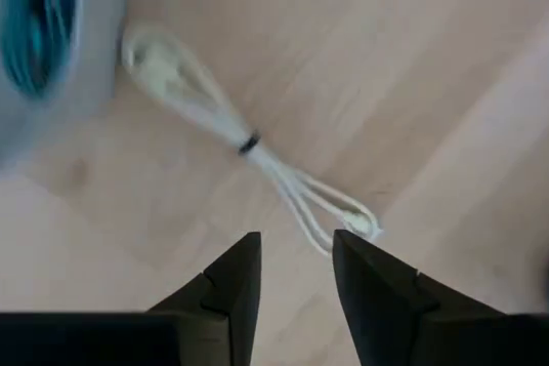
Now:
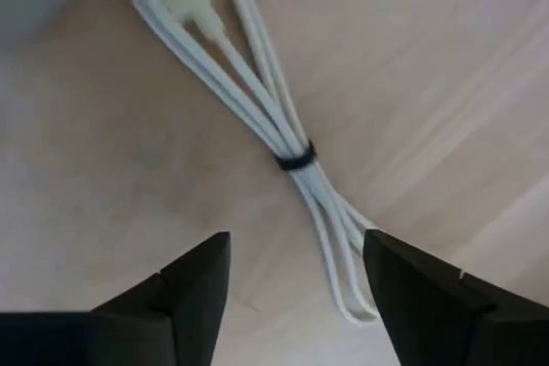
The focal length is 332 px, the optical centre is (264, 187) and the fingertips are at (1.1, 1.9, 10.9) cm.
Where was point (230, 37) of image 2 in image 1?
[191, 85]
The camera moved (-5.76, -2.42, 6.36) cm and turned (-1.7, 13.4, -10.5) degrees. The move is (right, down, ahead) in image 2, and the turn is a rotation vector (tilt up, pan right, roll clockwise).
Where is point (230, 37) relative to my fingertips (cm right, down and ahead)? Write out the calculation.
Same point in image 1: (191, 85)
Lens distortion: small
With the camera's turn undone = (191, 85) rotated by (1.7, -13.4, 10.5) degrees = (126, 46)
Shift in x = 126 - 230 = -104 px
Pixels from centre = 126 - 264 = -138 px
Depth = (focal length · move right - pixels from centre · move ahead) / shift = (332 · (-5.76) - (-138) · 6.36) / (-104) = (-1912.32 - (-877.68)) / (-104) = -1034.64 / (-104) = 9.9 cm
Right of the camera = (x - centre x) · depth / focal length = (230 - 264) · 9.9 / 332 = -1.0 cm
Down from the camera = (y - centre y) · depth / focal length = (37 - 187) · 9.9 / 332 = -4.5 cm
Offset = (right, down, depth) - fingertips = (-1.0, -4.5, 9.9) - (1.1, 1.9, 10.9) = (-2.1, -6.4, -1.0) cm
Is that point where the fingertips would close? no
